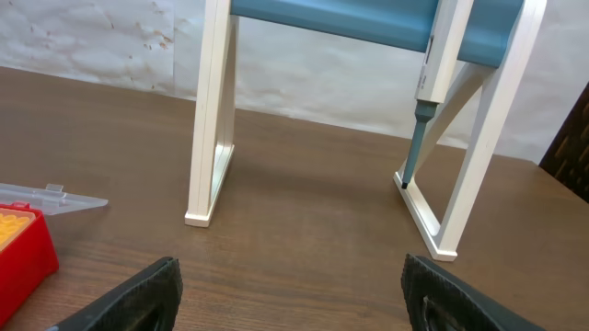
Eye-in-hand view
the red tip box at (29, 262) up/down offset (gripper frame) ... 9.6 centimeters down
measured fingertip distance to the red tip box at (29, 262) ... 24.4 centimeters
